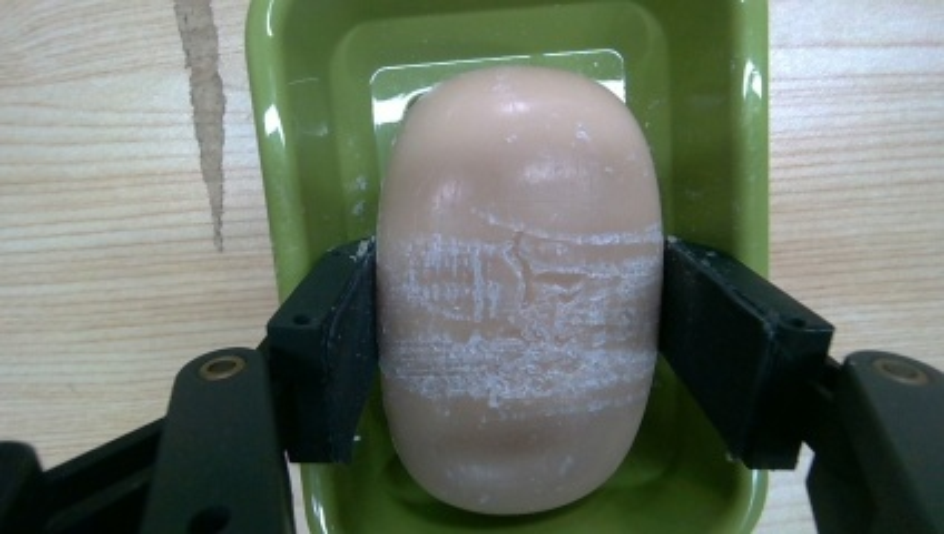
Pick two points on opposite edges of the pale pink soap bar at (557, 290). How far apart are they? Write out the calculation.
True size: about 4.8 cm
Endpoints: (379, 290), (660, 290)
Apparent size = 660 - 379 = 281 px
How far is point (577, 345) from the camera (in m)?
0.079
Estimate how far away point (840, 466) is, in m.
0.061
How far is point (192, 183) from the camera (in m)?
0.122
